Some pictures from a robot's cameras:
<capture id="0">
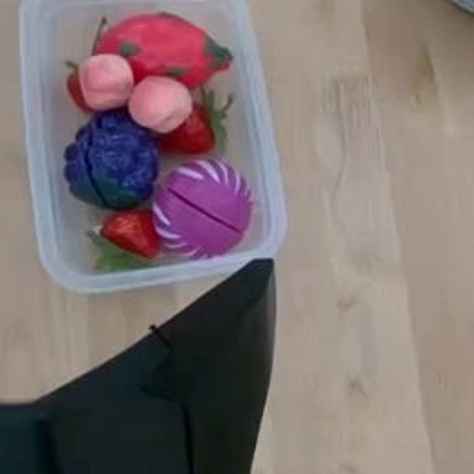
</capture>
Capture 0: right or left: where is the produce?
left
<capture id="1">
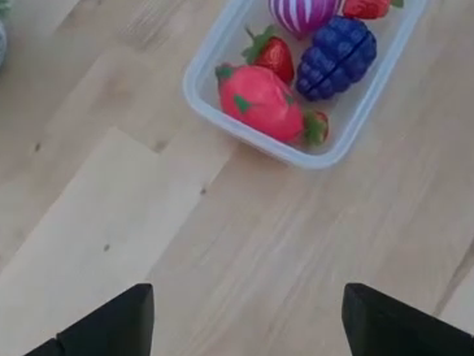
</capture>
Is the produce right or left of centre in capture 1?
right
